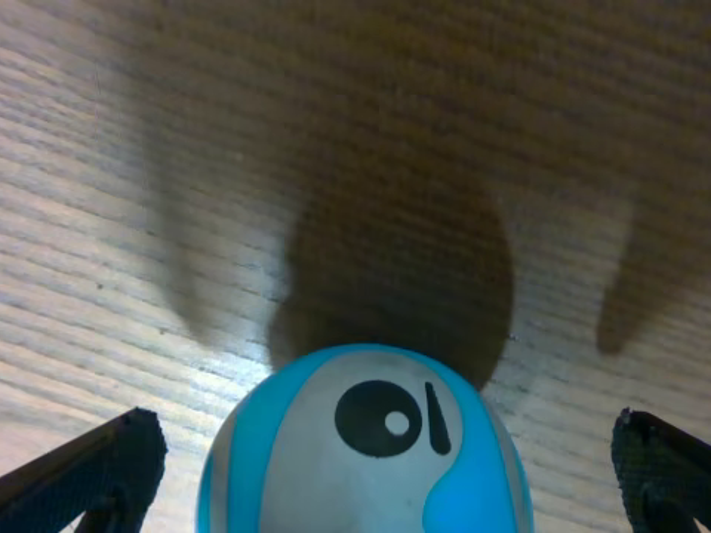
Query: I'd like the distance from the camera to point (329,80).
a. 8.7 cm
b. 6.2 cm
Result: a.
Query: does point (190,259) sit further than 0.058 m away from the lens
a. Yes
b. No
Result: a.
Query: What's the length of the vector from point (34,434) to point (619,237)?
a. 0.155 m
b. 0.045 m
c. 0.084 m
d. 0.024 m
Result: a.
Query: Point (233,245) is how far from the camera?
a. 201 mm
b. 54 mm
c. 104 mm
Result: c.
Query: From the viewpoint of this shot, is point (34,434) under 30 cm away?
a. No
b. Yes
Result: b.
